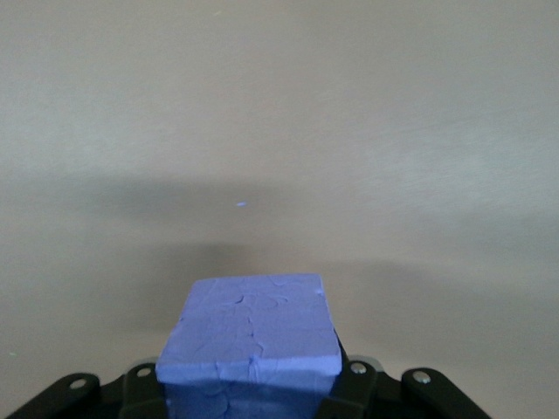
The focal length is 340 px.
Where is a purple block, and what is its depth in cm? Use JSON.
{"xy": [251, 351], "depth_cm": 10.4}
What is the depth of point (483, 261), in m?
0.26
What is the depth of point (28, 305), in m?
0.29
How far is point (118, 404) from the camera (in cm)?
10.2
